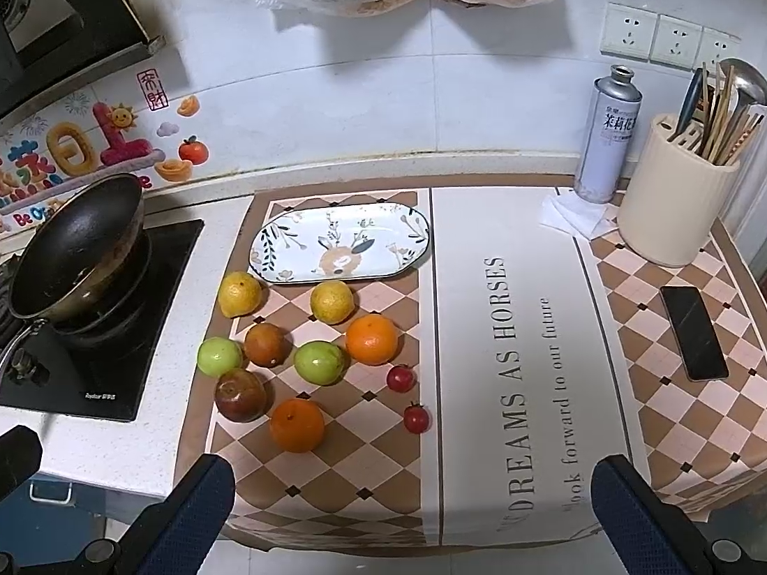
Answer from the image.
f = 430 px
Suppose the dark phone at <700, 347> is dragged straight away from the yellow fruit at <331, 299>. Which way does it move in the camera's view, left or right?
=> right
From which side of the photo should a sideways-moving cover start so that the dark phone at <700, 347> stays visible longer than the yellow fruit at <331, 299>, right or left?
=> left
